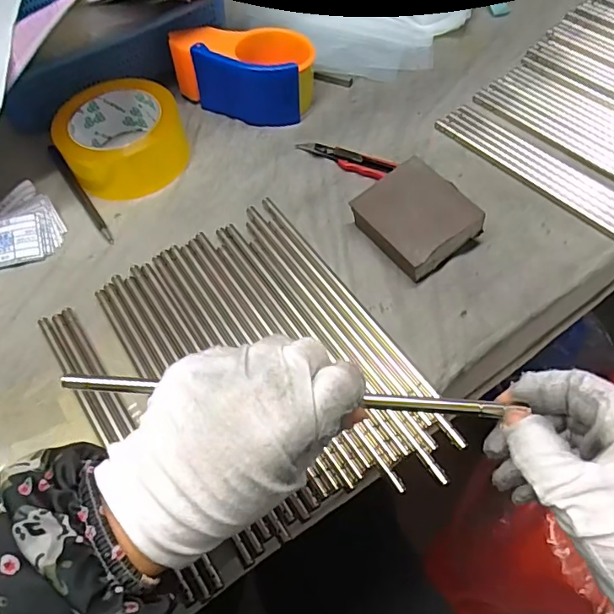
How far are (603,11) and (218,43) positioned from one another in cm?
38.4

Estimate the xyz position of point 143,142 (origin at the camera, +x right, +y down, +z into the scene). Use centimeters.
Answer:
(-14.0, -14.1, 43.8)

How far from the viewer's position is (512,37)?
54.3 cm

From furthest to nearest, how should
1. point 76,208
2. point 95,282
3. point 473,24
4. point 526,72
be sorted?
1. point 473,24
2. point 526,72
3. point 76,208
4. point 95,282

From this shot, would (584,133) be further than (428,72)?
No

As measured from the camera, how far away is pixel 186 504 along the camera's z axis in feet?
0.687

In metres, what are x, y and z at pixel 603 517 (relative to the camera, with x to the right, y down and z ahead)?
(0.120, 0.085, 0.206)

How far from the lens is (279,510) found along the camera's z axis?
30.2 centimetres

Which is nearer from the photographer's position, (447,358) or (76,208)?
(447,358)

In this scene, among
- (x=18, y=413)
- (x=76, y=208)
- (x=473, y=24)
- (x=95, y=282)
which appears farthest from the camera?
(x=473, y=24)

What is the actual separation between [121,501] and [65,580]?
0.033m

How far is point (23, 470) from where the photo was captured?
235mm

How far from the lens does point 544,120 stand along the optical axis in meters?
0.471

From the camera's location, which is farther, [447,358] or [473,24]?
[473,24]

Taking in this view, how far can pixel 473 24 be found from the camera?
554 millimetres

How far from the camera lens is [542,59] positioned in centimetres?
50.3

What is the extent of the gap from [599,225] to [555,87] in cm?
16.5

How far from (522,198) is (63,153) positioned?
389 mm

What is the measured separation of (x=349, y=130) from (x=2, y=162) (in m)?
0.326

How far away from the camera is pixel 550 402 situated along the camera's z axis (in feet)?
0.798

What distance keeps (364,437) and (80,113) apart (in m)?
0.378

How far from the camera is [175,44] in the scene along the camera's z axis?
1.564 ft

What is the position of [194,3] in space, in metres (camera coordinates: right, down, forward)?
(-0.107, -0.288, 0.485)
